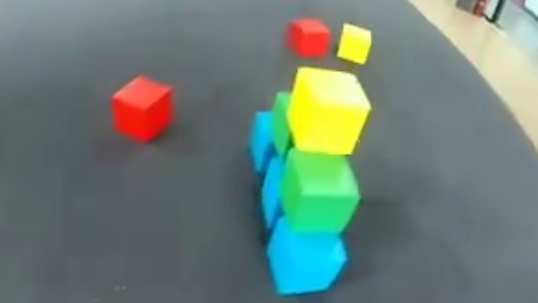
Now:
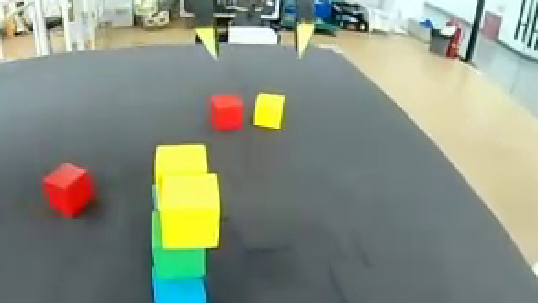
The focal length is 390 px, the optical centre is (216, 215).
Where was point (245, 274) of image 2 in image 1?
[362, 229]
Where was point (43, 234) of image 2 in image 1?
[110, 164]
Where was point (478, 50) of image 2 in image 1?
[505, 13]
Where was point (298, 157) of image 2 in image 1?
[389, 99]
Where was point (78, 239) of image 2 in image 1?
[158, 173]
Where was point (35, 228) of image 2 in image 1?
[99, 156]
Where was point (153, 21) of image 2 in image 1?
out of view
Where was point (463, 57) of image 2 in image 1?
[489, 18]
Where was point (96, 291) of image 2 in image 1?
[191, 241]
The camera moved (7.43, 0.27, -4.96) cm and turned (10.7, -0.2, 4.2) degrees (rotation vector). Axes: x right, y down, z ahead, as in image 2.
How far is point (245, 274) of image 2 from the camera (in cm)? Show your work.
Same point in image 1: (362, 229)
Lens distortion: too large to triangulate
Estimated depth ≈ 27.9 cm
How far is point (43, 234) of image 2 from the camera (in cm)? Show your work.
Same point in image 1: (110, 164)
Lens distortion: too large to triangulate
Estimated depth ≈ 30.3 cm
